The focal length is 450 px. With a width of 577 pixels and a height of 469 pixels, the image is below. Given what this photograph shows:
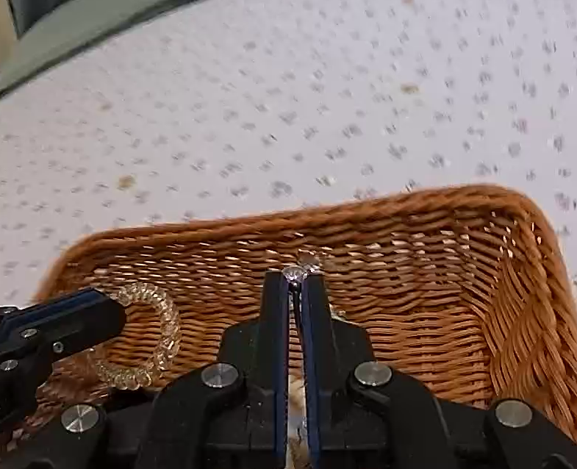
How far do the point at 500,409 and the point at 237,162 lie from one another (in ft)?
1.139

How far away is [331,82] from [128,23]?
2.947ft

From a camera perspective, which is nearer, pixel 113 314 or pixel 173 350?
pixel 113 314

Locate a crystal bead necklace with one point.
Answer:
(301,270)

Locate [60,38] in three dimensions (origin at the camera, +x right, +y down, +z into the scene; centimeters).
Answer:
(-72.0, -58.8, 118.5)

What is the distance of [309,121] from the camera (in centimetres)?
40.5

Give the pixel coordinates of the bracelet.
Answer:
(168,326)

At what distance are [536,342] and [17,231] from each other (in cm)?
47.3

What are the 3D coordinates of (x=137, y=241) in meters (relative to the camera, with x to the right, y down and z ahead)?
(-0.092, 0.006, 0.268)

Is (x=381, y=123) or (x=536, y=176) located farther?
(x=381, y=123)

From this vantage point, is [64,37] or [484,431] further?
[64,37]

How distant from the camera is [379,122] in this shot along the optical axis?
14.73 inches

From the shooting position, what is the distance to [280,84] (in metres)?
0.473

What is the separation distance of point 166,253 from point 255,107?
0.239 meters

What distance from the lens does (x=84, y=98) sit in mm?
644

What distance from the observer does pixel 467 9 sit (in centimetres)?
47.2

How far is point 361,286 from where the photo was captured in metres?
0.236

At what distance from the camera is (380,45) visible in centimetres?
48.2

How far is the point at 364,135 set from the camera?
1.202 ft
